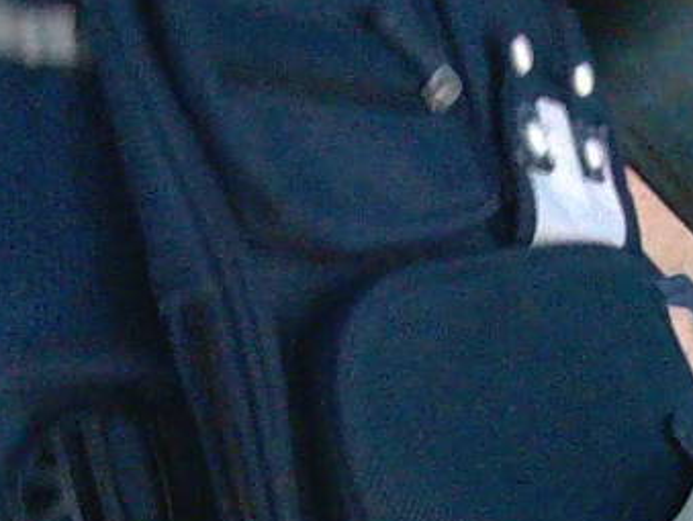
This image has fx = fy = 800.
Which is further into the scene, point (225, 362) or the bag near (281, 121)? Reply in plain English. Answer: Of point (225, 362) and the bag near (281, 121), the one with the larger depth is the bag near (281, 121).
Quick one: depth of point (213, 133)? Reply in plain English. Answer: Measured from the camera, point (213, 133) is 20.0 centimetres away.
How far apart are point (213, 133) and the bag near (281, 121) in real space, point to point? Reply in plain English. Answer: A straight line from point (213, 133) to the bag near (281, 121) would be 2.3 centimetres long.
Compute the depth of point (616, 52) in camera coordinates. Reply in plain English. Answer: Looking through the camera, point (616, 52) is about 47.3 centimetres away.
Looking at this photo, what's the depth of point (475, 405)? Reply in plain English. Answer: The range from the camera to point (475, 405) is 23.0 centimetres.
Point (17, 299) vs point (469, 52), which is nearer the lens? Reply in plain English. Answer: Between point (17, 299) and point (469, 52), the one that comes first in depth is point (17, 299).
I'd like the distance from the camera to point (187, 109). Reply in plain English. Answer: Along the camera's viewing axis, point (187, 109) is 20.0 centimetres out.
